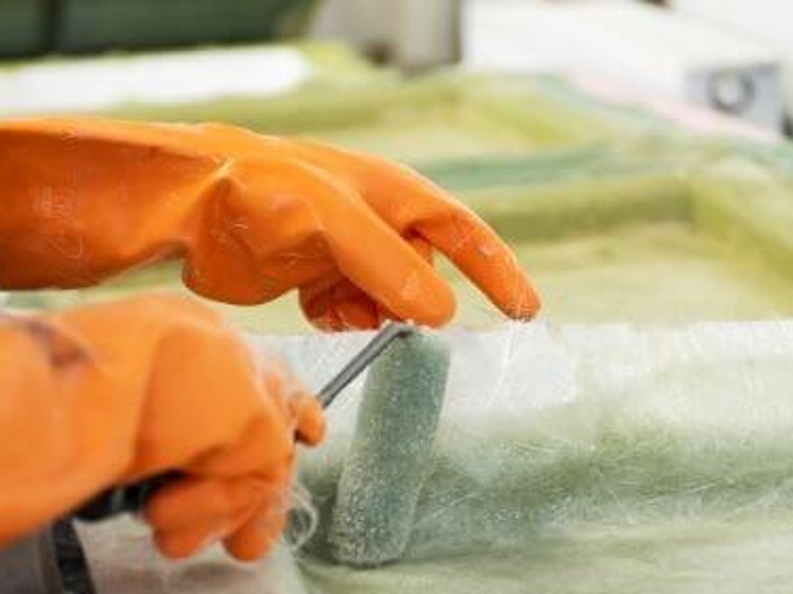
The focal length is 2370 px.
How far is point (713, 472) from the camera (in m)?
1.144
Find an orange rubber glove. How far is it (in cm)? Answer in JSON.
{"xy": [225, 216], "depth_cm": 117.3}
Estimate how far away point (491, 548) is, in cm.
112.0
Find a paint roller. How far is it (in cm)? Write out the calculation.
Position in the image: (369, 455)
Edge pixels: (85, 518), (445, 396)
Span in pixels = √((445 - 85)² + (518 - 396)²) = 380 px
Real span ≈ 17.1 cm
Distance from the camera = focal length · real span / span in pixels = 2370 · 17.1 / 380 = 106.7 cm
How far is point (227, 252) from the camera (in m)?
1.193
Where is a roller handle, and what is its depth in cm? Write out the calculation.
Position in the image: (155, 483)
Edge pixels: (83, 521), (413, 330)
Span in pixels = √((413 - 83)² + (521 - 330)²) = 381 px
Real span ≈ 15.0 cm
Distance from the camera = focal length · real span / span in pixels = 2370 · 15.0 / 381 = 93.3 cm
